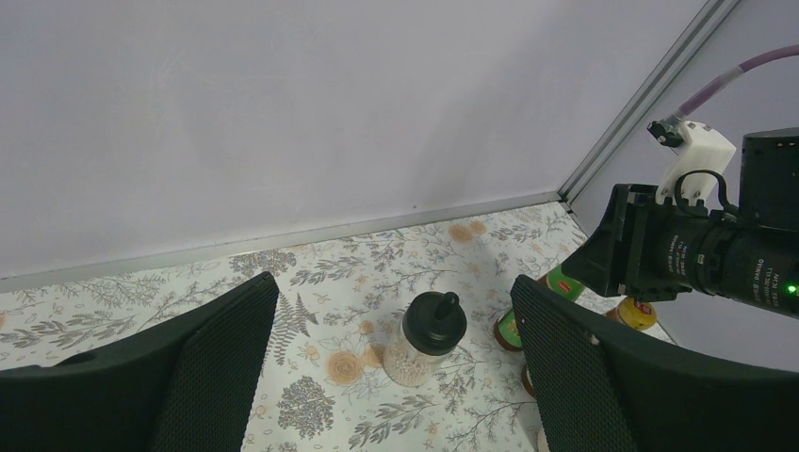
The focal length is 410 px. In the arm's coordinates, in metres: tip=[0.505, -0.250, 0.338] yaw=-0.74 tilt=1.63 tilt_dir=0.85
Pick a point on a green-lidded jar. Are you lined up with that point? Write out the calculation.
Green-lidded jar: pixel (503, 331)
Where the gripper would land if it went straight down: below the picture
Error right in the picture ≈ 0.230 m
Error up in the picture ≈ 0.178 m
Picture right, in the arm's axes = (cos(yaw), sin(yaw)) = (cos(-0.74), sin(-0.74)) = (0.738, -0.674)
Picture up, in the arm's axes = (-sin(yaw), cos(yaw)) = (0.674, 0.738)
Move = error right × picture right + error up × picture up = 0.230 × (0.738, -0.674) + 0.178 × (0.674, 0.738) = (0.290, -0.024) m
Goal = tip + move = (0.505, -0.250) + (0.290, -0.024) = (0.795, -0.274) m
Length of the move = √(0.290² + (-0.024)²) = 0.291 m
Lined up (within 0.02 m)? 0.291 ≥ 0.02, so no
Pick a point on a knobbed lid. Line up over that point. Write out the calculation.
Knobbed lid: pixel (433, 320)
Where the gripper would land if it went straight down: below the picture
Error right in the picture ≈ 0.099 m
Error up in the picture ≈ 0.121 m
Picture right, in the arm's axes = (cos(yaw), sin(yaw)) = (cos(-0.74), sin(-0.74)) = (0.738, -0.674)
Picture up, in the arm's axes = (-sin(yaw), cos(yaw)) = (0.674, 0.738)
Move = error right × picture right + error up × picture up = 0.099 × (0.738, -0.674) + 0.121 × (0.674, 0.738) = (0.155, 0.023) m
Goal = tip + move = (0.505, -0.250) + (0.155, 0.023) = (0.660, -0.227) m
Length of the move = √(0.155² + 0.023²) = 0.157 m
Lined up before moving (within 0.02 m)? 0.157 ≥ 0.02, so no
